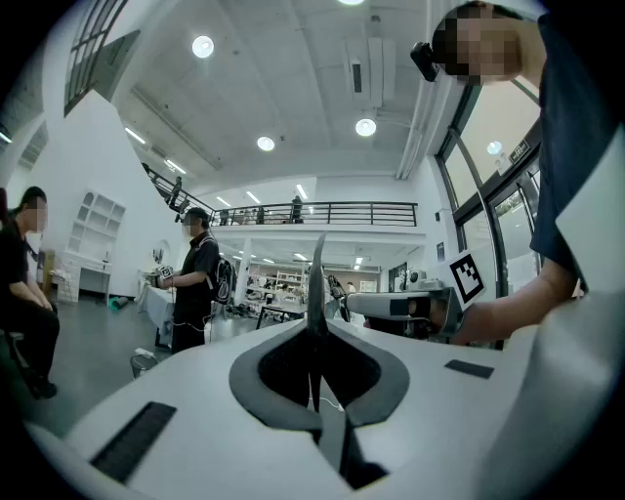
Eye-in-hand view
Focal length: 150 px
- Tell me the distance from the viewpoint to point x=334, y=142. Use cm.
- roughly 491.4 cm
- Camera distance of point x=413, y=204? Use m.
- roughly 4.216 m
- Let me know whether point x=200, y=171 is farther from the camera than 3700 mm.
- yes
